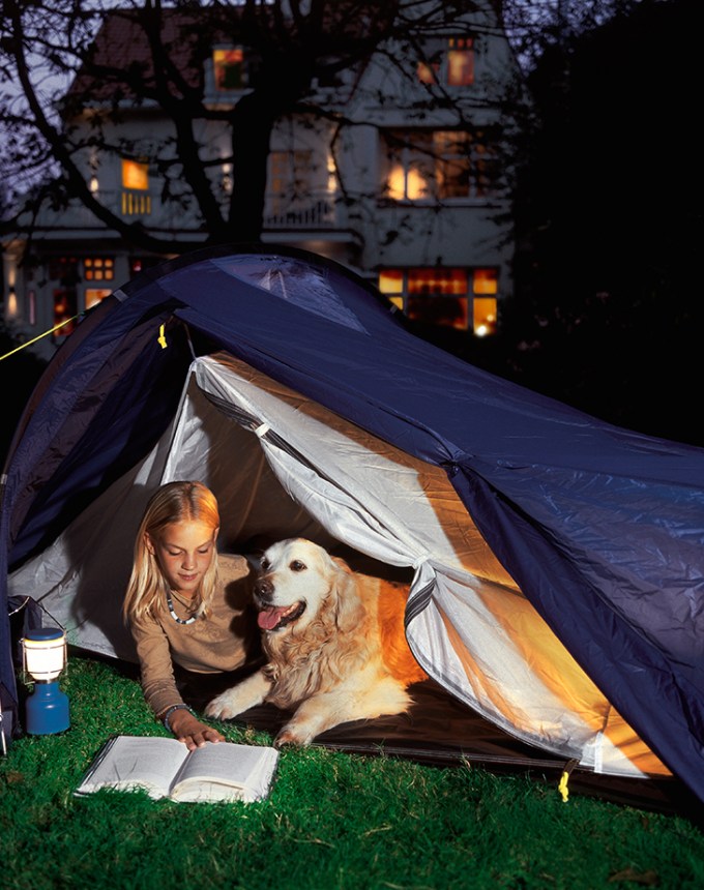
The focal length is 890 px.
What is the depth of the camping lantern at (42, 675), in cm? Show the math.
Edge pixels: (42, 629), (48, 735)
Real size ≈ 38.1 cm
Size in the image = √((48 − 42)² + (735 − 629)²) = 106 px
Depth = focal length × real size / size in the image = 890 × 38.1 / 106 = 319.9 cm
